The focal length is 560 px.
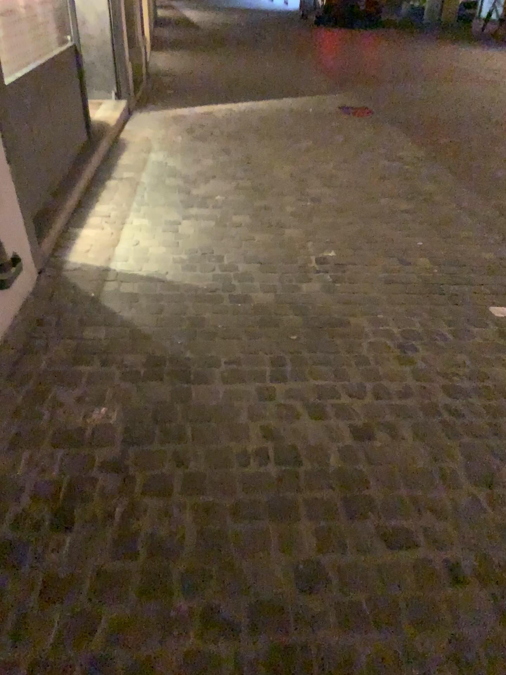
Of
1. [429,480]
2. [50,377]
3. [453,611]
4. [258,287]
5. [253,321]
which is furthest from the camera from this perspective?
[258,287]

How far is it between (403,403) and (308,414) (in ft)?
1.18

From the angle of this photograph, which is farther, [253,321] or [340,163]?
[340,163]

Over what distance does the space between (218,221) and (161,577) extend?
95.2 inches

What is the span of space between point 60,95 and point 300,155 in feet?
6.57

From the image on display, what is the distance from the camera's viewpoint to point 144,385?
2035 millimetres

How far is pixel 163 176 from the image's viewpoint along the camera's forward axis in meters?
4.14

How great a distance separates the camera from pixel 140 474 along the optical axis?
1668 millimetres

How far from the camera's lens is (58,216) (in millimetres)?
3328

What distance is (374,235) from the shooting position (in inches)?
134

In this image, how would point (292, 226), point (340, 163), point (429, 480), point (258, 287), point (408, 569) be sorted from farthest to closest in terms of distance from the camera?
point (340, 163), point (292, 226), point (258, 287), point (429, 480), point (408, 569)

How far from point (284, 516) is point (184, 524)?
0.91 ft

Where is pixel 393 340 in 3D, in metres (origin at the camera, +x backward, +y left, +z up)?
(-2.38, -0.60, -0.04)

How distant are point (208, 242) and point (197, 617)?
7.18 feet

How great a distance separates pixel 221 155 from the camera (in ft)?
15.4

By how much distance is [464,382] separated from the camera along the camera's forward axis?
7.09 feet

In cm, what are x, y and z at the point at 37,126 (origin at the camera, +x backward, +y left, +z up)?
(-321, 123, 116)

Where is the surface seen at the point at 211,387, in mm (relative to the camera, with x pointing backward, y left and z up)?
(-2045, 150, -209)

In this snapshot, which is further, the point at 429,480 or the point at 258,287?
the point at 258,287

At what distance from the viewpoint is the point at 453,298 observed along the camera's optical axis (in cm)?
275

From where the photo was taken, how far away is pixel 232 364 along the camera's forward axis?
2.18 meters

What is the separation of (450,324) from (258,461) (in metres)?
1.26

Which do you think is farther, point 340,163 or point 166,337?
point 340,163
